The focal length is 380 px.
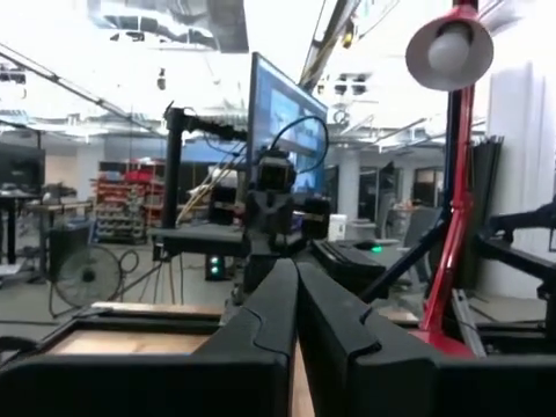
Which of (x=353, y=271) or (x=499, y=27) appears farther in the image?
(x=499, y=27)

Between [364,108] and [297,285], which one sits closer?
[297,285]

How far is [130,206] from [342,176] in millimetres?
2547

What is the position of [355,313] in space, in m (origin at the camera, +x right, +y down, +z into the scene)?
(0.015, 0.020, 0.073)

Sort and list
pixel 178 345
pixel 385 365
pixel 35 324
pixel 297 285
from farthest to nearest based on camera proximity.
1. pixel 35 324
2. pixel 178 345
3. pixel 297 285
4. pixel 385 365

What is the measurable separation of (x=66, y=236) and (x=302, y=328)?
12.340ft

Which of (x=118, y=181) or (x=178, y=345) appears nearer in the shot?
(x=178, y=345)

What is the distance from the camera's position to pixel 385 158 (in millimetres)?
4538

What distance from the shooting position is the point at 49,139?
463.9cm

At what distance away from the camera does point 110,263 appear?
3.257 m

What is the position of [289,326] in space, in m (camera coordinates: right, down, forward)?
(0.002, 0.022, 0.070)

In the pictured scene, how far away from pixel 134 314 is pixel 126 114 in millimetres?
4411

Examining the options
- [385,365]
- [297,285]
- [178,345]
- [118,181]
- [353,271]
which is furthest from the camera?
[118,181]

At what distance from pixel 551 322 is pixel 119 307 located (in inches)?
36.96

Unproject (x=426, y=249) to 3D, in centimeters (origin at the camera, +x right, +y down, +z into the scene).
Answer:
(28.7, 8.0, 73.8)

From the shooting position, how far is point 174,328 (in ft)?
2.392

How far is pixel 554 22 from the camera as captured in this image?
3.330m

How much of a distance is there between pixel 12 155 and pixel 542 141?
493.5cm

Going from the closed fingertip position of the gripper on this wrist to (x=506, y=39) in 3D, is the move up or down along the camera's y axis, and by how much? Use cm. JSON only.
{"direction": "up", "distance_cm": 150.9}

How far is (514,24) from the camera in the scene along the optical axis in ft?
10.976

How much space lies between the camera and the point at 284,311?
0.075 meters

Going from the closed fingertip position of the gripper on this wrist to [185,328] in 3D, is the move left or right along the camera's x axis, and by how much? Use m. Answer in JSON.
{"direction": "left", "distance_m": 0.187}

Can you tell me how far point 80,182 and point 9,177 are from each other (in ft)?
3.663

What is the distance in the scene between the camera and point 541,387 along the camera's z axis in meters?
0.037

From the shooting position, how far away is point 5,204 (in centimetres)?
349.4

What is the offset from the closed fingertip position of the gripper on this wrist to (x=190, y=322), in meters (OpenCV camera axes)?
(-0.182, 0.210, 0.636)

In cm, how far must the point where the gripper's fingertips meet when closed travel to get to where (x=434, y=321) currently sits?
66.4
